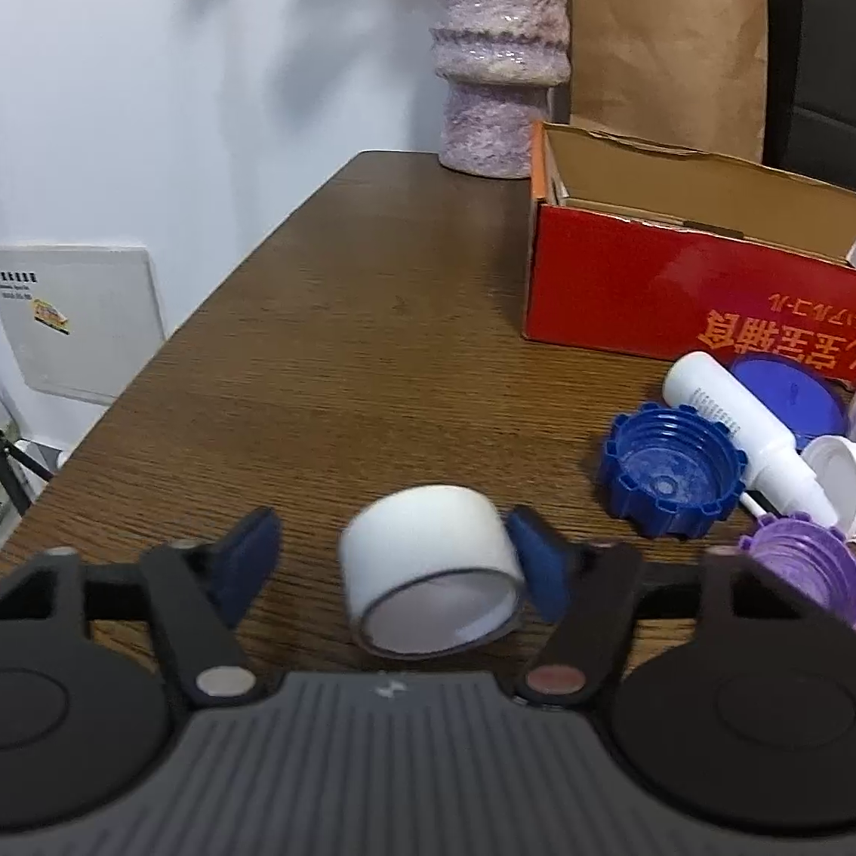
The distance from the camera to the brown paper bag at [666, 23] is 16 in.
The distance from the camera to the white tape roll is 5 in.
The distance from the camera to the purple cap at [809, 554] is 5 in.
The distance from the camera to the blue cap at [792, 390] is 8 in.
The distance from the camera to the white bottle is 8 in.
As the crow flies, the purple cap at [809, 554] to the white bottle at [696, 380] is 3 in.
